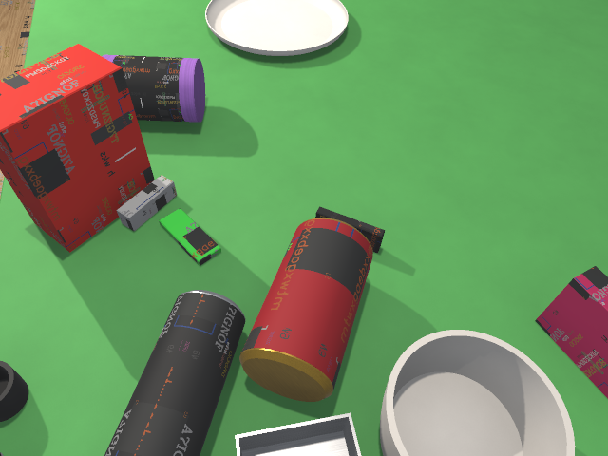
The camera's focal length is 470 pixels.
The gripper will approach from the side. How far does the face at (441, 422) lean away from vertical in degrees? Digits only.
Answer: 90
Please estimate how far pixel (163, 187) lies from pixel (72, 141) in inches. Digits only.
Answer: 3.8
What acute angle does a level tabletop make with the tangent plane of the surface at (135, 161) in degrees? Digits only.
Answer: 90
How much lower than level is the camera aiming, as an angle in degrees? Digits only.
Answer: 51
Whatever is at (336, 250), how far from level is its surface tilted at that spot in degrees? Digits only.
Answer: 13
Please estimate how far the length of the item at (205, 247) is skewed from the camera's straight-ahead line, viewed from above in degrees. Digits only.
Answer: 47
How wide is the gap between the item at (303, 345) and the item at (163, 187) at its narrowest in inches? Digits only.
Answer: 5.3
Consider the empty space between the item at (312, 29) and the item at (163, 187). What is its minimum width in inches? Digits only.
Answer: 9.5
